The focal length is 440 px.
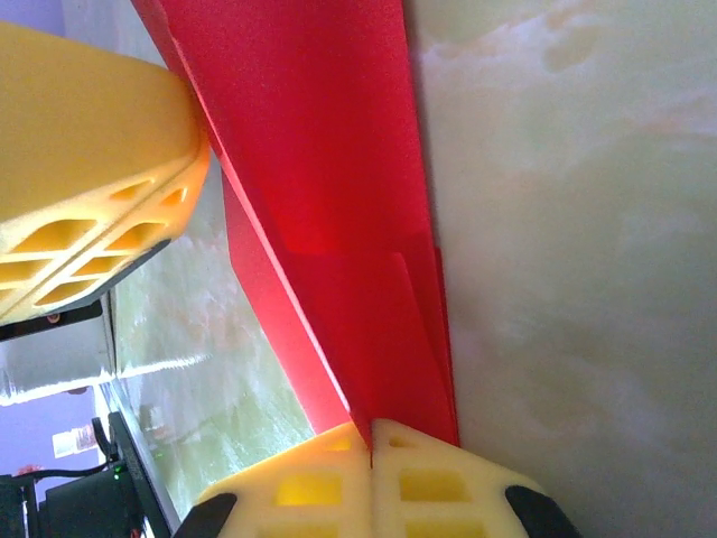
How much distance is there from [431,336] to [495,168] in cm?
3.3

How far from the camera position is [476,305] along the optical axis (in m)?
0.076

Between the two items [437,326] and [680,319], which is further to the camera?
[437,326]

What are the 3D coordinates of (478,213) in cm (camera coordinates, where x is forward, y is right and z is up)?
(7.4, 2.0, 0.9)

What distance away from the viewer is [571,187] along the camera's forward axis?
6.1cm

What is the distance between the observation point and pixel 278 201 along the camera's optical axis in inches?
3.20

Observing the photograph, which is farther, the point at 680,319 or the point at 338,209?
the point at 338,209

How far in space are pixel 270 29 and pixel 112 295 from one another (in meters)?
0.390

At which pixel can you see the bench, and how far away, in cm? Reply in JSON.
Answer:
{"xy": [583, 281], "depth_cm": 6.1}

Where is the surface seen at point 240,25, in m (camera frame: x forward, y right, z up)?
(0.076, -0.021, 0.043)

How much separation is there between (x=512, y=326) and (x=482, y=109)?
0.117 feet

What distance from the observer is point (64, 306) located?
10.4 cm

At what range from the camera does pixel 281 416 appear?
0.469 ft

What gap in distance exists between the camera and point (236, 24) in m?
0.076

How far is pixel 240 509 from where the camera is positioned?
0.060 metres

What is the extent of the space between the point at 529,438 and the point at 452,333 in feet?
0.071

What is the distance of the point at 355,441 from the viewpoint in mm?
81
